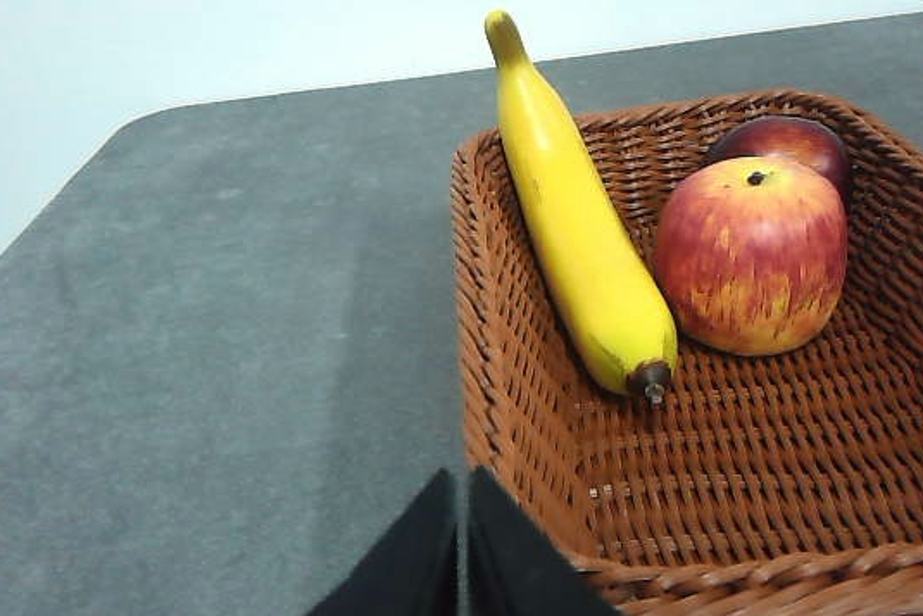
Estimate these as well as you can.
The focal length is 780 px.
How wide does the yellow banana at pixel (577, 226) measure? Use a full sentence. Answer: The breadth of the yellow banana at pixel (577, 226) is about 38 mm.
Is it the yellow banana at pixel (577, 226) or the wicker basket at pixel (761, 492) that's farther from the camera? Use a full sentence. Answer: Between the wicker basket at pixel (761, 492) and the yellow banana at pixel (577, 226), the one that lies farther from the camera is the yellow banana.
closer one? the red apple at pixel (751, 254) / the darker red fruit at pixel (784, 142)
Use a full sentence. Answer: Out of the red apple at pixel (751, 254) and the darker red fruit at pixel (784, 142), closest to the camera is the red apple.
